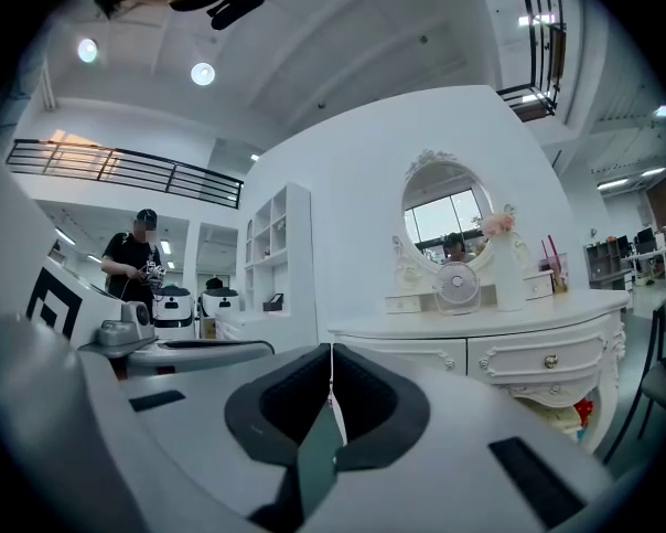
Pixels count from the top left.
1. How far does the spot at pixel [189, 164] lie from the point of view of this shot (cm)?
260.1 cm.
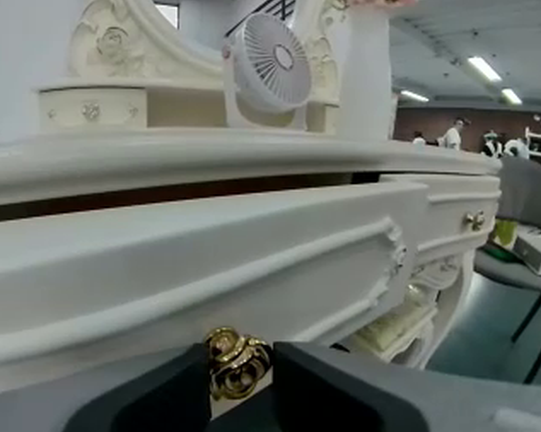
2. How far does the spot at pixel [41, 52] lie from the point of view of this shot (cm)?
32.5 cm.
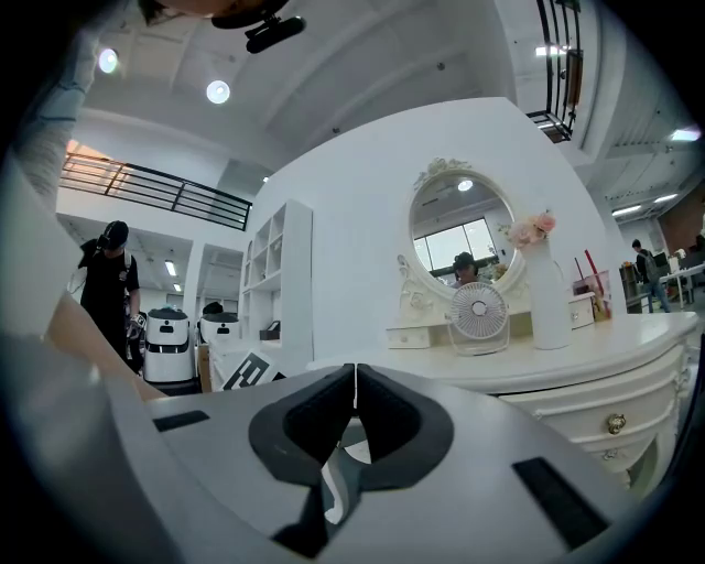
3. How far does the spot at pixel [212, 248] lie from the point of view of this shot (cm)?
256.5 cm.
